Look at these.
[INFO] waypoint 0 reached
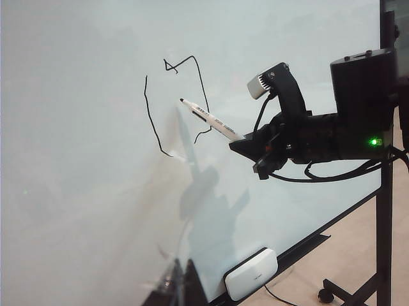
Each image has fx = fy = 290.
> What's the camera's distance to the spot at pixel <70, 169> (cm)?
41.1
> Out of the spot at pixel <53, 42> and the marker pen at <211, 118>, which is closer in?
spot at pixel <53, 42>
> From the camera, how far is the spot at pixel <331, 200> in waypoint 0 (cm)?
75.0
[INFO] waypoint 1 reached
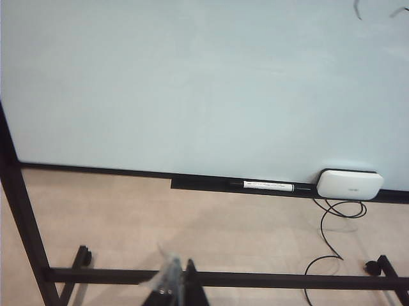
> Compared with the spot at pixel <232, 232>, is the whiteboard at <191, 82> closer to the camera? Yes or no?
Yes.
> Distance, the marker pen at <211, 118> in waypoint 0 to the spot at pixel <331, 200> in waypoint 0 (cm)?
47.2
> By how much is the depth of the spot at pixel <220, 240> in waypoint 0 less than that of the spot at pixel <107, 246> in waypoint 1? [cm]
66.0
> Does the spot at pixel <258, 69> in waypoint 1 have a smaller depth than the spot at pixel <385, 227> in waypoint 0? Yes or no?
Yes.
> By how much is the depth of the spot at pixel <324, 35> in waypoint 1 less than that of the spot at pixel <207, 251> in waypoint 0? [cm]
11.8
